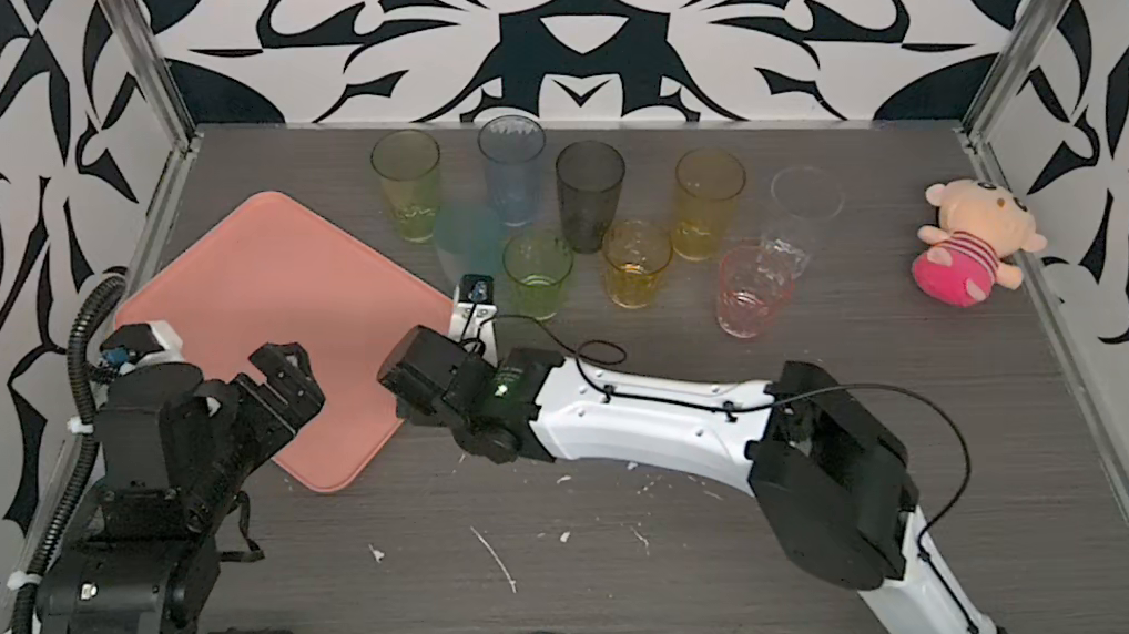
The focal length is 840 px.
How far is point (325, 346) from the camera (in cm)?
73.5
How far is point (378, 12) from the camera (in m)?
1.135
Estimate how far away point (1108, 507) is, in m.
0.894
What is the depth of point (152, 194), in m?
1.229
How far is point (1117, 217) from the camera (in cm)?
99.5
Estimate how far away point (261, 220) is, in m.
1.122
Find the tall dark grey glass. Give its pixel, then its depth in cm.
(590, 174), 102.2 cm
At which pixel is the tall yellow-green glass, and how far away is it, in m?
(405, 161), 1.015 m
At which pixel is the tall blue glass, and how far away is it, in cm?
(511, 145), 106.6 cm
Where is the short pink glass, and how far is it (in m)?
(755, 279), 1.031 m
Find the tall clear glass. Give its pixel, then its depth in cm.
(804, 197), 98.3 cm
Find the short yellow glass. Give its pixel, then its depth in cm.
(633, 252), 104.9 cm
